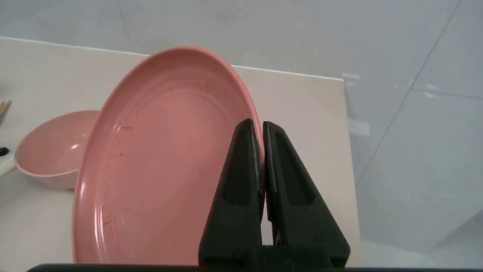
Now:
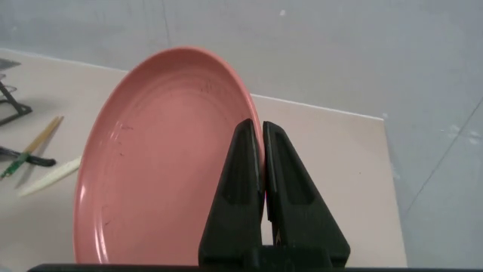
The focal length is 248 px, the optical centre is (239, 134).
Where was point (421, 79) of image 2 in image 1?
[376, 37]
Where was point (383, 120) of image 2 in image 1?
[343, 80]
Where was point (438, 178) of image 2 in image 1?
[394, 132]
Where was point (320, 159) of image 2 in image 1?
[283, 123]
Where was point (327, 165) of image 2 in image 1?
[290, 129]
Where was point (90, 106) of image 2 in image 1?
[41, 87]
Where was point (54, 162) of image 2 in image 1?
[7, 151]
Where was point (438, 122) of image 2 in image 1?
[392, 79]
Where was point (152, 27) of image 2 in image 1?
out of view
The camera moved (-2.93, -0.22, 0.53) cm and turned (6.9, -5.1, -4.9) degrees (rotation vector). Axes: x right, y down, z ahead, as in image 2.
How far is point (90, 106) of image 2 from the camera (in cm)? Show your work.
Same point in image 1: (41, 87)
Lens distortion: small
With the camera's turn undone = (41, 87) rotated by (-6.9, 5.1, 4.9) degrees = (81, 105)
Disparity in x = 81 - 90 = -9 px, too small to triangulate
Depth by eye: about 67.1 cm
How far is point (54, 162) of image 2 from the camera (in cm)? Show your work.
Same point in image 1: (7, 151)
Lens distortion: small
With the camera's turn undone = (7, 151) rotated by (-6.9, 5.1, 4.9) degrees = (41, 161)
Disparity in x = 41 - 54 = -13 px
Pixels from centre = 41 - 239 = -198 px
Depth = (focal length * move right - pixels from centre * move ahead) / disparity = (248 * (-2.93) - (-198) * 0.53) / (-13) = (-726.64 - (-104.94)) / (-13) = -621.7 / (-13) = 47.8 cm
